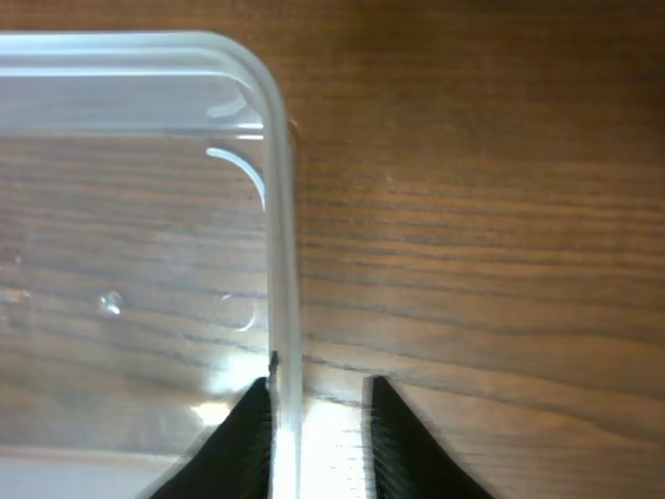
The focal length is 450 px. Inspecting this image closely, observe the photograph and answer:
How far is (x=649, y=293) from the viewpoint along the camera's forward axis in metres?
0.199

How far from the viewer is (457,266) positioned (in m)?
0.201

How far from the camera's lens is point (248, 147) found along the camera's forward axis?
0.197 metres

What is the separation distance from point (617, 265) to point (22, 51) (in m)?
0.279

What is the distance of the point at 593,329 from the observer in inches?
7.97

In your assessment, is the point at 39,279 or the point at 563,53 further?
the point at 39,279

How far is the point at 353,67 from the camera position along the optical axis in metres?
0.190

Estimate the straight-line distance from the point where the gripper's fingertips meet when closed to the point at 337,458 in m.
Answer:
0.140

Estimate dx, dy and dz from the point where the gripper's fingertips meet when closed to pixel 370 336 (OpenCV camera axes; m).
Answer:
(0.020, 0.005, 0.113)

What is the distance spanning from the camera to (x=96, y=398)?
0.717ft

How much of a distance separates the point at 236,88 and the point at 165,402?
0.152m

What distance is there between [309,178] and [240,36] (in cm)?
6.7

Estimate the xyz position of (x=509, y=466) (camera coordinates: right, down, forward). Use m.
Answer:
(0.083, 0.103, 0.214)

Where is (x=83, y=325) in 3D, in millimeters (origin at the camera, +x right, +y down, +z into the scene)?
(-120, 37, 213)

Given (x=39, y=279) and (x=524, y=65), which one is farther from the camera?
(x=39, y=279)

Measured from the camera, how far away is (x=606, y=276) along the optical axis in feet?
0.652

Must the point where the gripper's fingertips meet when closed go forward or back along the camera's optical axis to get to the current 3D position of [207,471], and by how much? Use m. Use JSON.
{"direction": "back", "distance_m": 0.038}

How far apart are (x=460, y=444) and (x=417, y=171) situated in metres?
0.129

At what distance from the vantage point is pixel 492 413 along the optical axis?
21.1 centimetres

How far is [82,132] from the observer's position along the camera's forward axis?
0.199m

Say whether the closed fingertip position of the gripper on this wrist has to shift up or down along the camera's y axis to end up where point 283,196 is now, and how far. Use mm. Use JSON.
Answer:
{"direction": "up", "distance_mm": 58}

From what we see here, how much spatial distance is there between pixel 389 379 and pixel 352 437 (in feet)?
0.114

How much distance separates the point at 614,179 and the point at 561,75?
4.9 centimetres

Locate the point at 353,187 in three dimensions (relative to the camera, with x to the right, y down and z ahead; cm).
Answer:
(0.9, -2.7, 19.8)
